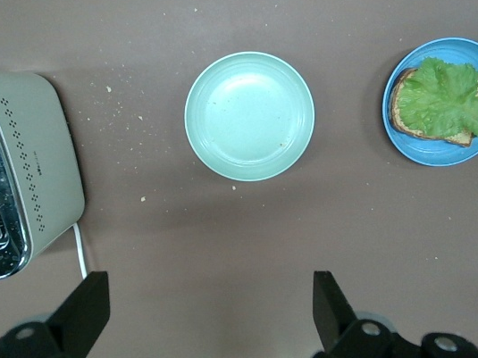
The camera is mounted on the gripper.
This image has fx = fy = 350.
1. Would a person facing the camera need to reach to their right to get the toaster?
yes
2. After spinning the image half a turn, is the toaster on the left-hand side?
no
